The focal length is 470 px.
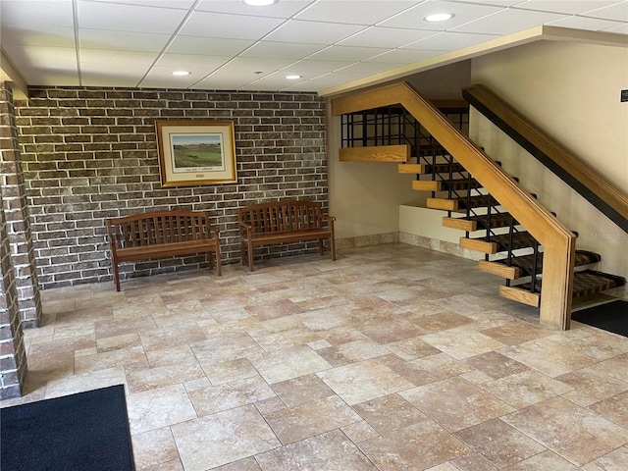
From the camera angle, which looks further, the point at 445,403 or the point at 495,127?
the point at 495,127

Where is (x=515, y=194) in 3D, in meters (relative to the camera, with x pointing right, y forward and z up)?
(1.76, 4.09, 0.35)

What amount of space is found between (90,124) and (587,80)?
214 inches

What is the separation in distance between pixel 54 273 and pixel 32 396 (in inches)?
114

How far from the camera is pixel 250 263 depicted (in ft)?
19.8

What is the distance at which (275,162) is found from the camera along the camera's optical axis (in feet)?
21.7

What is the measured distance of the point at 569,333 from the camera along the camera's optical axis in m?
3.74

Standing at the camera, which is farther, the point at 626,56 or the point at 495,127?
the point at 495,127

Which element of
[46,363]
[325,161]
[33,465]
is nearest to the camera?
[33,465]

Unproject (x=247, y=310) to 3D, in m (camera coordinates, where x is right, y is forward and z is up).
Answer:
(-0.64, 4.54, -0.73)

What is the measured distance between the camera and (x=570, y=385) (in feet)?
9.66

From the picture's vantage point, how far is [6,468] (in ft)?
7.70

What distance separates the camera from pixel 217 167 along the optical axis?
627 cm

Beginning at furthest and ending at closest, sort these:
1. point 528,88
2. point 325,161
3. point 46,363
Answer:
point 325,161, point 528,88, point 46,363

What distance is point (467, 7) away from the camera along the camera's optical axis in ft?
9.55

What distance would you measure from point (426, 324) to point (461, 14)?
2.42 m

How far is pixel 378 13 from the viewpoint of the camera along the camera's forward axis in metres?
2.97

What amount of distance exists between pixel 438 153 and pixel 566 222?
1631mm

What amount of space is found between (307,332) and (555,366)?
73.3 inches

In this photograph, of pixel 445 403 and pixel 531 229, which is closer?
pixel 445 403

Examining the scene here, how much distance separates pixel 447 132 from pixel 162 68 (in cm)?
289

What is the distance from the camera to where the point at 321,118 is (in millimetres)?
6824

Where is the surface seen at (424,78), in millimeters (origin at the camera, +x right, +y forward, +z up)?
(1742, 7395, 2485)
